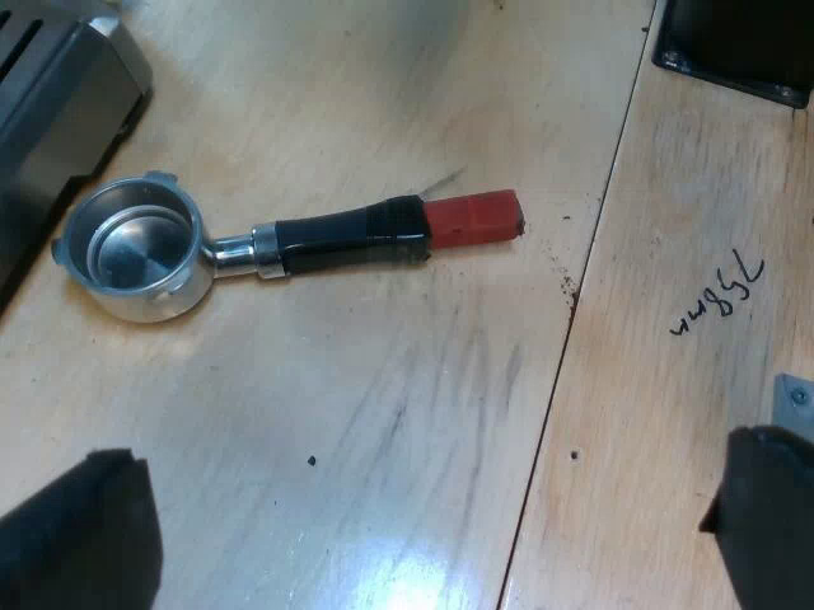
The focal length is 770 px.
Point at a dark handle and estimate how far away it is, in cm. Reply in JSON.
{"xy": [388, 231], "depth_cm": 36.1}
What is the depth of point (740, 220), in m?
0.412
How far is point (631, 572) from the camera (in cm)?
32.5
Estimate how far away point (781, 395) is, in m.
0.366
